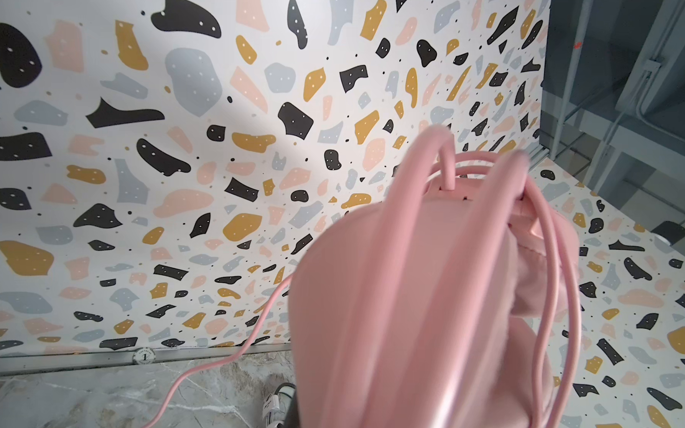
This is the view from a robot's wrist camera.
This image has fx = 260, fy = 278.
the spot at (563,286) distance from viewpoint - 10.9 centimeters
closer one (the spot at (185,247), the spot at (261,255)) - the spot at (185,247)
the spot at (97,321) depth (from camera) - 39.4 centimeters
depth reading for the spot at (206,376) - 53.3 centimeters
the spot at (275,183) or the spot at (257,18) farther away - the spot at (275,183)
